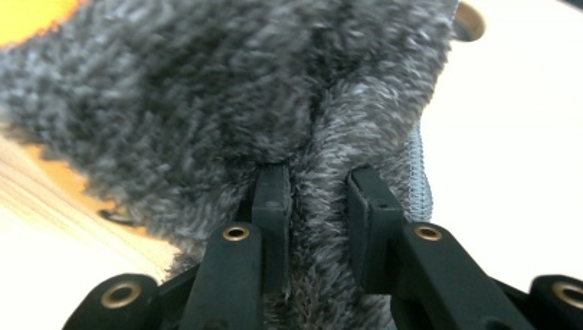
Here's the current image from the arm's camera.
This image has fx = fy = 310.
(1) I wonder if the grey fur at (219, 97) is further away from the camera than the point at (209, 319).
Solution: yes
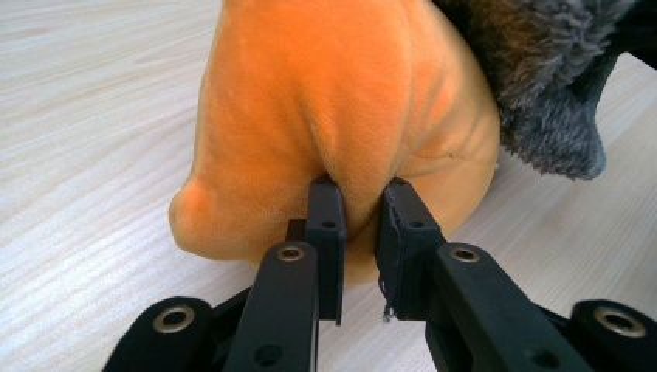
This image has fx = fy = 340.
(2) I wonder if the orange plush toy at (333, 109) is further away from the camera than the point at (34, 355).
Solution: no
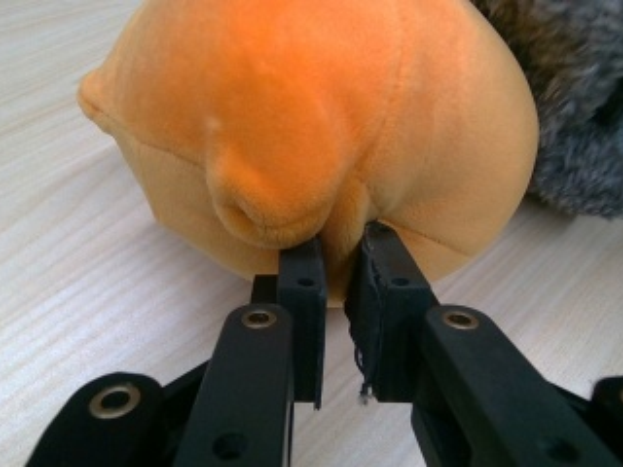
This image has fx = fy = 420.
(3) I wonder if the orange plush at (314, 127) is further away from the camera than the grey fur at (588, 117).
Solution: no
